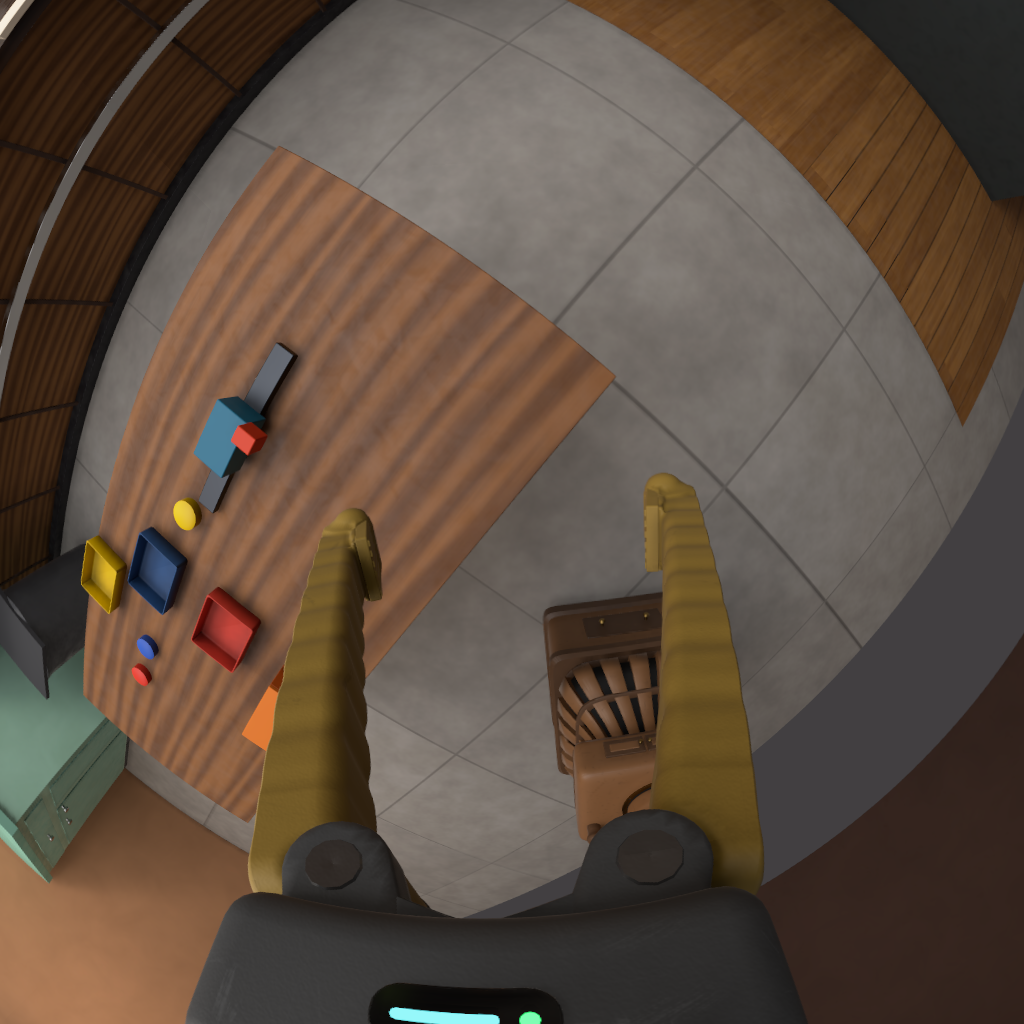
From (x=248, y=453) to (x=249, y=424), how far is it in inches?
1.57

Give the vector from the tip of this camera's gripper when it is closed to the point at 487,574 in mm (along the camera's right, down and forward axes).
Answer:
(-83, 208, 1293)

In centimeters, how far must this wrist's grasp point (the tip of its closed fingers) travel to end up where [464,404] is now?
35.2

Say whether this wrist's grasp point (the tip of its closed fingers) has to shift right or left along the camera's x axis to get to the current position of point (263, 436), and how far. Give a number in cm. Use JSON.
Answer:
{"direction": "left", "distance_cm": 30.2}

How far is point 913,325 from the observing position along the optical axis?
1.201 m

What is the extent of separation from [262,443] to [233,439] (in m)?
0.039

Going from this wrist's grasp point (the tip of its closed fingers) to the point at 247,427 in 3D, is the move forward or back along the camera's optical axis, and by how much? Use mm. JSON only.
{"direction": "forward", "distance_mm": 234}

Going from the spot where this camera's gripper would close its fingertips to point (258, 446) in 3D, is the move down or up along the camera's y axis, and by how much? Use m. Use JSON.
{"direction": "up", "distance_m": 0.088}

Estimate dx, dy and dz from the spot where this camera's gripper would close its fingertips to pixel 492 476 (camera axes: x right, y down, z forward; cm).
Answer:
(-2.4, -5.4, 34.6)

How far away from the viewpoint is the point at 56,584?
1.188 meters

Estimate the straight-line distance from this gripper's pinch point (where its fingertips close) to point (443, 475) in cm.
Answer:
36.0

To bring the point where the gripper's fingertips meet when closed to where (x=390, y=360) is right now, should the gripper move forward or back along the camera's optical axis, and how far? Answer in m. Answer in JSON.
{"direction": "forward", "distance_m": 0.298}

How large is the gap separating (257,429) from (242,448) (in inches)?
1.29

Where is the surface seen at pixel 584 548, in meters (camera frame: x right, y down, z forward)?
(0.246, 0.124, 1.497)

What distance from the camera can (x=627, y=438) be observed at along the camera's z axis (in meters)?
1.381

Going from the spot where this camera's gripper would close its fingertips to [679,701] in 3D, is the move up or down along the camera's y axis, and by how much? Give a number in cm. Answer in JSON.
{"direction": "down", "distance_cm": 3.1}

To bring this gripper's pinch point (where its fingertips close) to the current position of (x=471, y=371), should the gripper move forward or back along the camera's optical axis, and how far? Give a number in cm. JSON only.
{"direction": "forward", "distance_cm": 30.4}

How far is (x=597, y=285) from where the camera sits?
1231 mm

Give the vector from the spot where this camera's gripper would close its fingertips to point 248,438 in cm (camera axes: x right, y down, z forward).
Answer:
(-31.1, -9.5, 22.7)

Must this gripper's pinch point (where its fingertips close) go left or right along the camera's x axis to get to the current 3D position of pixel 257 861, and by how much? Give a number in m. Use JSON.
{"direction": "left", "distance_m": 0.040}
